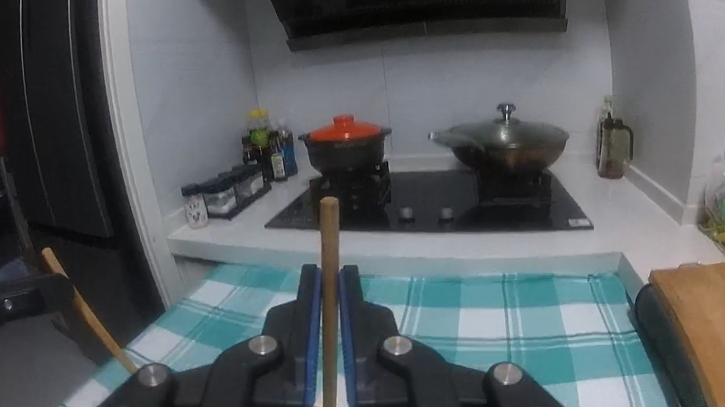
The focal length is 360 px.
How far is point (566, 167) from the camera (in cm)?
95.6
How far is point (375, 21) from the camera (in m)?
0.970
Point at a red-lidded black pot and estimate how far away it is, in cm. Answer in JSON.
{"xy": [348, 144], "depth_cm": 86.9}
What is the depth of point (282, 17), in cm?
100.7
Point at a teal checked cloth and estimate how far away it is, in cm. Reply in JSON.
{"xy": [567, 330], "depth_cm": 42.2}
